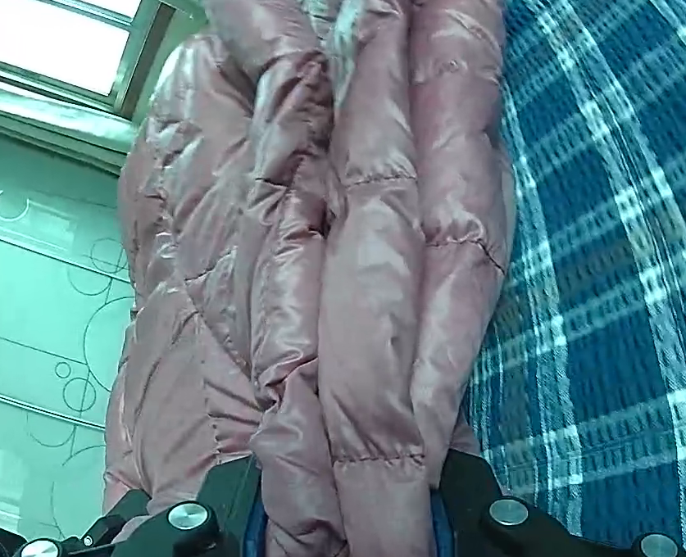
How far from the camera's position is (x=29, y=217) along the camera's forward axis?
213.1cm

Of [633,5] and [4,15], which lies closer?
[633,5]

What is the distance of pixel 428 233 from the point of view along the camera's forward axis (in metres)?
0.12

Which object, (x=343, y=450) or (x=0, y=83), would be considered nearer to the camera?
(x=343, y=450)

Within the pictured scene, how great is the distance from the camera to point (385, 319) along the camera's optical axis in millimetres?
105

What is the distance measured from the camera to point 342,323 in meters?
0.11

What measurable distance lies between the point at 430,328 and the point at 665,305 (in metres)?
0.06

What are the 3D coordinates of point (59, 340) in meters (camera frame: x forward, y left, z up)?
(1.984, 1.264, -0.268)

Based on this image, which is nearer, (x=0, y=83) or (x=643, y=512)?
(x=643, y=512)

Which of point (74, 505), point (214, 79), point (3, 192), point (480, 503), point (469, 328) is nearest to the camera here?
point (480, 503)

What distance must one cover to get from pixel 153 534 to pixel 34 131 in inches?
103.14

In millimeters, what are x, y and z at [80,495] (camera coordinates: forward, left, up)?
(1786, 1116, -908)

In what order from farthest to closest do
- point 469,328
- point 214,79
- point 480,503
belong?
1. point 214,79
2. point 469,328
3. point 480,503

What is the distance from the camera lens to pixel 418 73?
0.490 ft

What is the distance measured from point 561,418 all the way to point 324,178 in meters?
0.09

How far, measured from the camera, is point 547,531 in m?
0.07

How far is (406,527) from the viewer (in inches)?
3.40

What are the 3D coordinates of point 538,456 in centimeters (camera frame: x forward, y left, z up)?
(12.1, -5.2, -4.7)

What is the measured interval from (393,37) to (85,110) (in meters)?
2.50

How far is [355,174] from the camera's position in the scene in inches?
4.98

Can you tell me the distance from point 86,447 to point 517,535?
223.6cm

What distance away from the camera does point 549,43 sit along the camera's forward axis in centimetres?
16.4

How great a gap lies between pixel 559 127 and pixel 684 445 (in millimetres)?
107
